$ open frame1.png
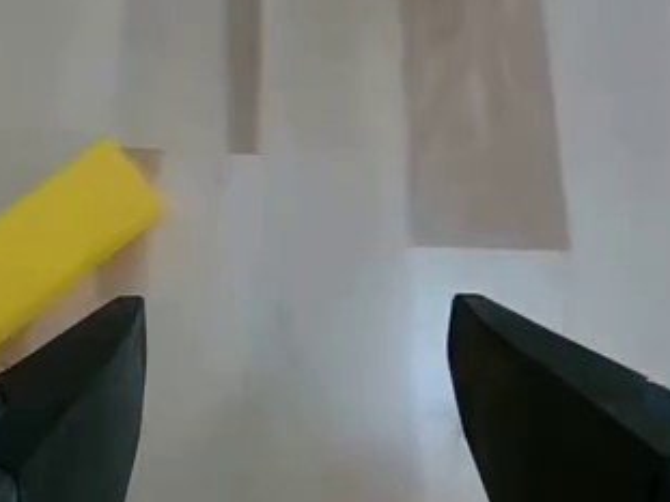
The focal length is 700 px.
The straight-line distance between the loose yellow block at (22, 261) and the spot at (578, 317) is 0.151 m.
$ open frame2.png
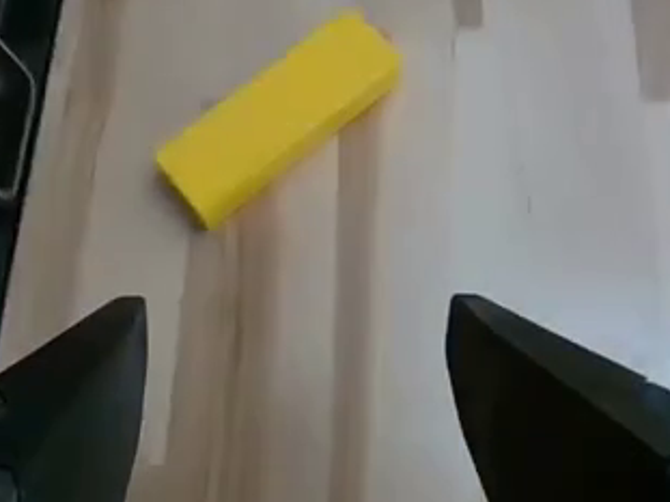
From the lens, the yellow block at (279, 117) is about 0.199 m away.
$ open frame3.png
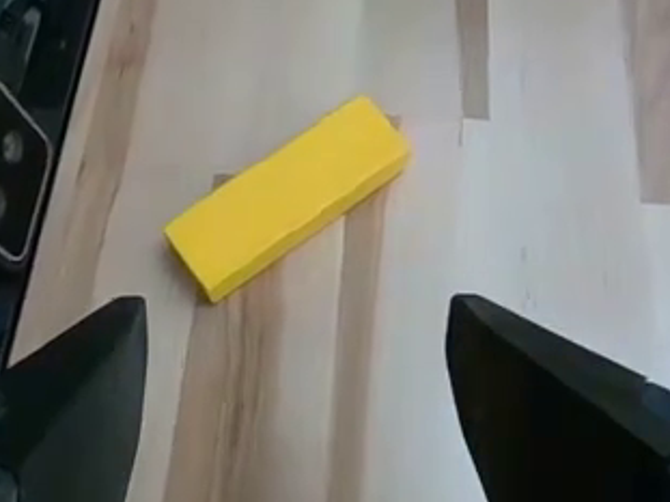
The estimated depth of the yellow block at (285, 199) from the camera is 0.206 m.
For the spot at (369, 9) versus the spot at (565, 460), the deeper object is the spot at (369, 9).
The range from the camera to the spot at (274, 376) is 0.202 m.
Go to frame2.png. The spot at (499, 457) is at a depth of 0.094 m.
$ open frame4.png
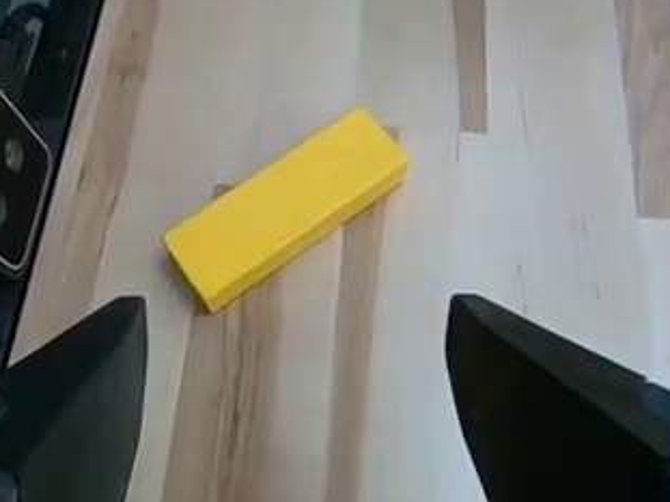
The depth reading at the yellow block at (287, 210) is 0.208 m.
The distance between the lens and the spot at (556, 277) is 0.218 m.
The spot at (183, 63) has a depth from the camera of 0.243 m.
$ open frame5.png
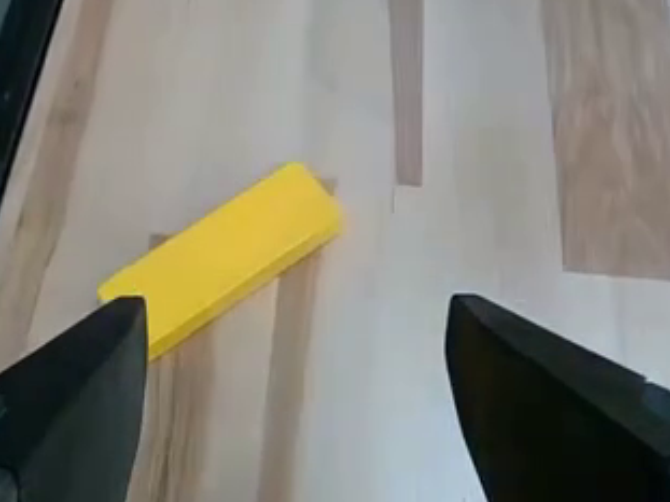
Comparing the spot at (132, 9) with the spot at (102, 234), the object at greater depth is the spot at (132, 9).
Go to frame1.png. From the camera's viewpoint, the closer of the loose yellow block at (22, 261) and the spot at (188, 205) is the loose yellow block at (22, 261).
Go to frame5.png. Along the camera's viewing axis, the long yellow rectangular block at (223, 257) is 0.207 m out.
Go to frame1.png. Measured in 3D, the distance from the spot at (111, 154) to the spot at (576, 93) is 0.141 m.
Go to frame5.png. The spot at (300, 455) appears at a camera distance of 0.201 m.
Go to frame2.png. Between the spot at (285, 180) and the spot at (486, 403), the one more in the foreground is the spot at (486, 403).
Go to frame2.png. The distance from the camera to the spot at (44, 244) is 0.203 m.
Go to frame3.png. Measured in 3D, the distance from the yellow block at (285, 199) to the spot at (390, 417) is 0.068 m.
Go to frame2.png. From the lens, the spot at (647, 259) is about 0.202 m away.
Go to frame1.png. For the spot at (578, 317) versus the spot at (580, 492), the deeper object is the spot at (578, 317).
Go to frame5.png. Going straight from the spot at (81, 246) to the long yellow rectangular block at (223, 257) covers 0.051 m.
